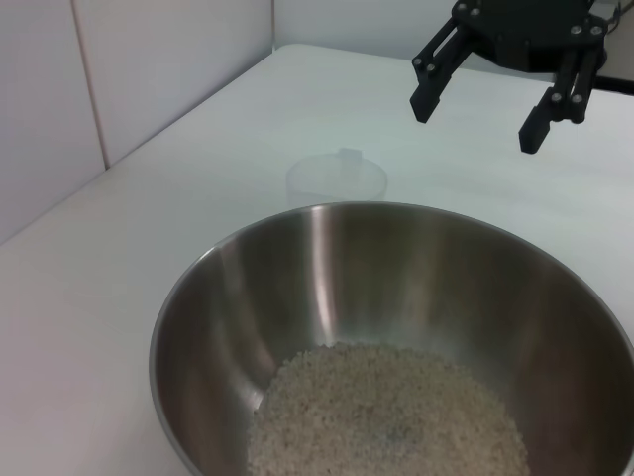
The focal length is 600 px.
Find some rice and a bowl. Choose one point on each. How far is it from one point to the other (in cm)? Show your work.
Rice: pixel (387, 417), depth ≈ 34.9 cm
Bowl: pixel (326, 267), depth ≈ 38.5 cm
Gap in the image plane ≈ 9.2 cm
Depth gap = 38.5 - 34.9 = 3.6 cm
Straight-line distance = sqrt(gap in the image plane^2 + depth gap^2) = sqrt(9.2^2 + 3.6^2) = 9.9 cm
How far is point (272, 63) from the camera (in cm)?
79.3
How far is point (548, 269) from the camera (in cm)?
33.1
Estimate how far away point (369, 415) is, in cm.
35.1
